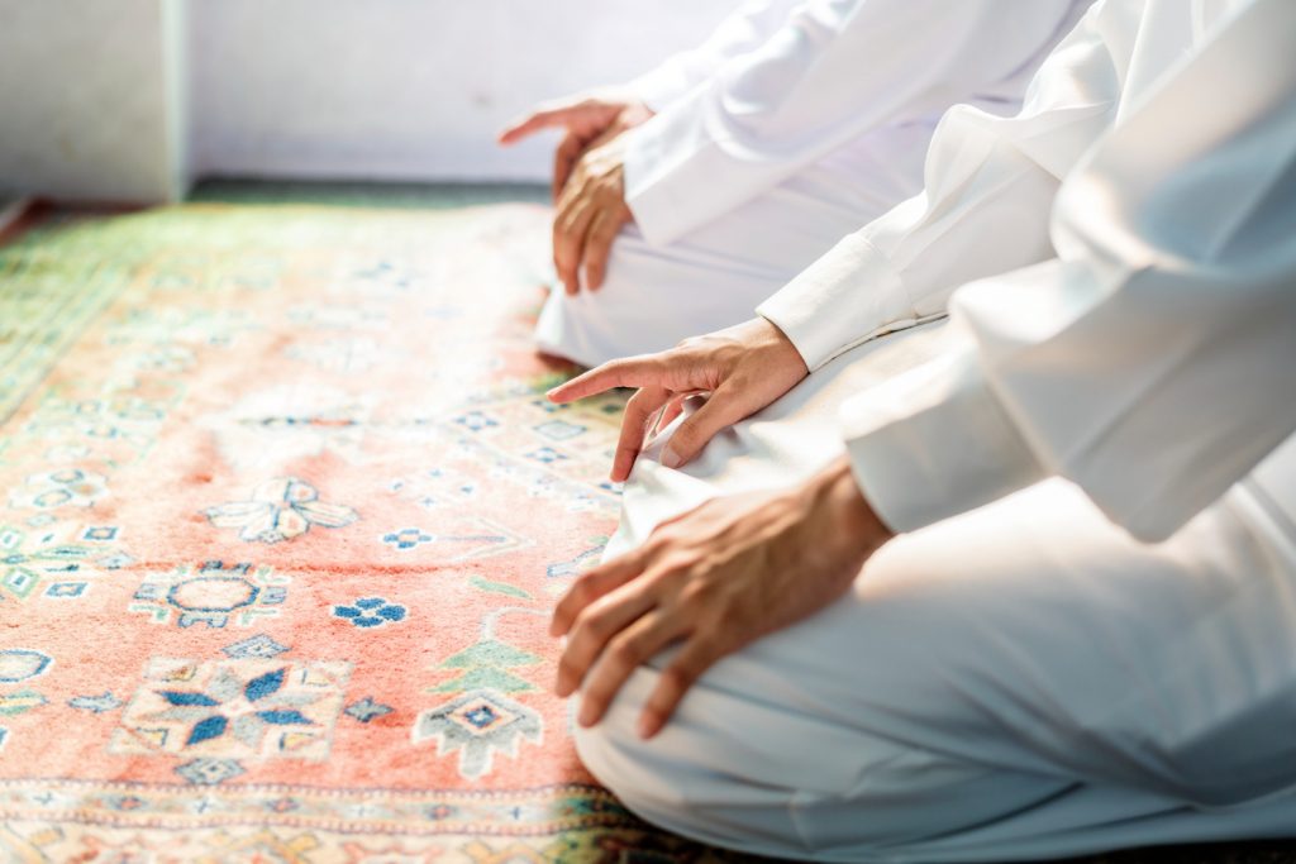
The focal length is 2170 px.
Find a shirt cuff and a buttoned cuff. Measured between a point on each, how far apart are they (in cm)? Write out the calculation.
Shirt cuff: pixel (934, 443), depth ≈ 87.6 cm
Buttoned cuff: pixel (841, 302), depth ≈ 111.2 cm
Gap in the image plane ≈ 7.3 cm
Depth gap = 111.2 − 87.6 = 23.6 cm
Distance = √(gap in the image plane² + depth gap²) = √(7.3² + 23.6²) = 24.7 cm
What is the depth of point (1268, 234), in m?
0.84
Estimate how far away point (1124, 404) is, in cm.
85.1
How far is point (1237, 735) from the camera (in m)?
0.89
